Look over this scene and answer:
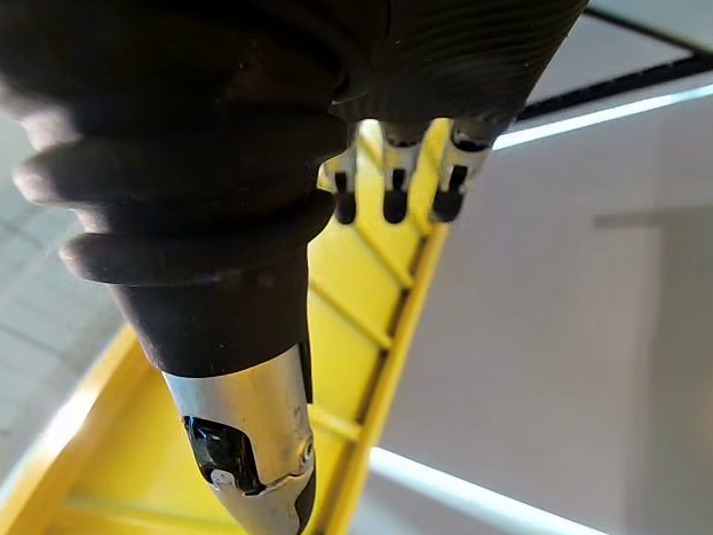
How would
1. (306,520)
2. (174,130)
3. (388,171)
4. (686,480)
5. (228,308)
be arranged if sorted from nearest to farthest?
1. (174,130)
2. (228,308)
3. (306,520)
4. (388,171)
5. (686,480)

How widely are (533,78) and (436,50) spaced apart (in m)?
0.030

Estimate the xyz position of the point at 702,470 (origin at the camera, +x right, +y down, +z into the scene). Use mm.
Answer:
(651, 381, 630)

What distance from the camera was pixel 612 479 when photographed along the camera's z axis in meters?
0.702

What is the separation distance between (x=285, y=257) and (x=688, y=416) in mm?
965

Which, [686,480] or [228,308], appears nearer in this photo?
[228,308]

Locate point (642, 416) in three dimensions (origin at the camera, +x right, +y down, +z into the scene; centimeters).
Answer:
(60.8, 31.6, 72.9)

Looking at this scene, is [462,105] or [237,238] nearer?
[237,238]

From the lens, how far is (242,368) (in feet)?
0.258

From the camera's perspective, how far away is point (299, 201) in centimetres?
7.2

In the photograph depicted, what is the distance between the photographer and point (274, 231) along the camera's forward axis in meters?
0.067

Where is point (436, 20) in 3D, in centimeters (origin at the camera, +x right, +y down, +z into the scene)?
(1.6, -5.1, 7.3)

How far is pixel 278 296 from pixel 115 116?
0.042 metres

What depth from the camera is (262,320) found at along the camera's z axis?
76 millimetres

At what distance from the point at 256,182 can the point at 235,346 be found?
37mm

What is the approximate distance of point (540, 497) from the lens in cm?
75.7

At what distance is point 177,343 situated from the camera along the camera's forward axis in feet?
0.246

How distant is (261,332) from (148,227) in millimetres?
31

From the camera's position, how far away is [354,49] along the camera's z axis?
6.8 cm

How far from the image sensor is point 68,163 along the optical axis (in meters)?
0.056

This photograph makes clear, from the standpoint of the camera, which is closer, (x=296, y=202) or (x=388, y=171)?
(x=296, y=202)

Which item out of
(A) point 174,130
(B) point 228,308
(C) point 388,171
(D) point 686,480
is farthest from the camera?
(D) point 686,480
